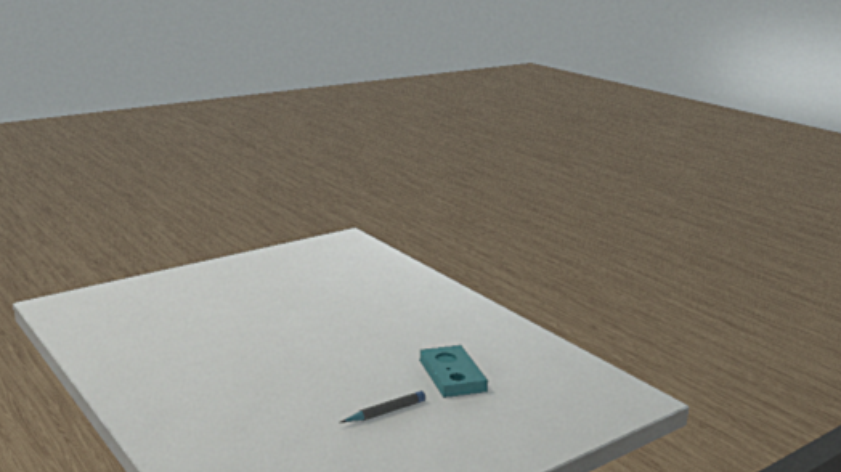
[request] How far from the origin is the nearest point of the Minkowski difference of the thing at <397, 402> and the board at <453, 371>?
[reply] Approximately 2.5 cm
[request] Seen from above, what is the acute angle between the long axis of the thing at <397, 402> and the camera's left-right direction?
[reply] Approximately 34 degrees
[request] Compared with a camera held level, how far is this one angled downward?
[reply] Approximately 21 degrees
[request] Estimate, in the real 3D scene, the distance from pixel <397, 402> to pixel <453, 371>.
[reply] Approximately 9.8 cm
